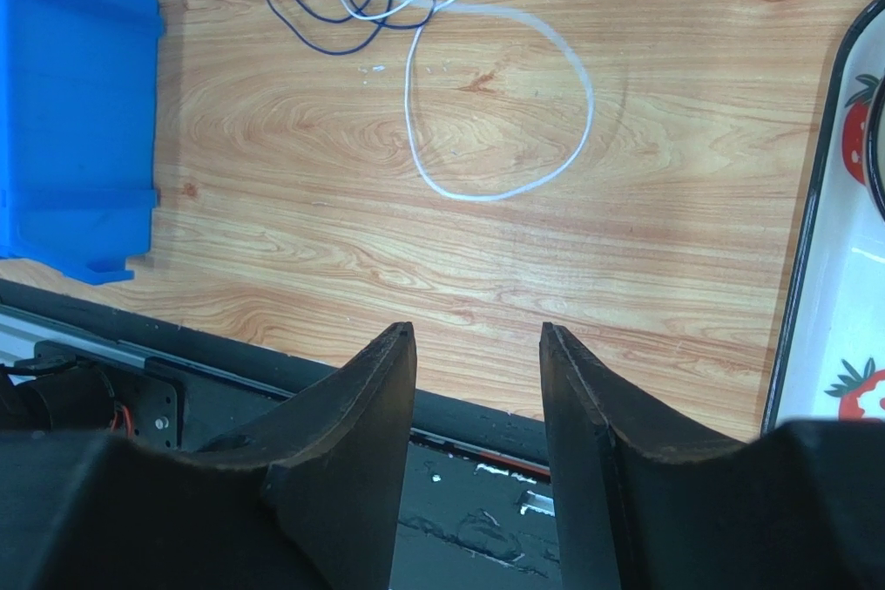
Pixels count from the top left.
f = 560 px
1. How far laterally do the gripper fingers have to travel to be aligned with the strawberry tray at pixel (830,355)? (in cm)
right by 17.8 cm
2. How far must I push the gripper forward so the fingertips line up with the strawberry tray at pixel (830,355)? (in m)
0.066 m
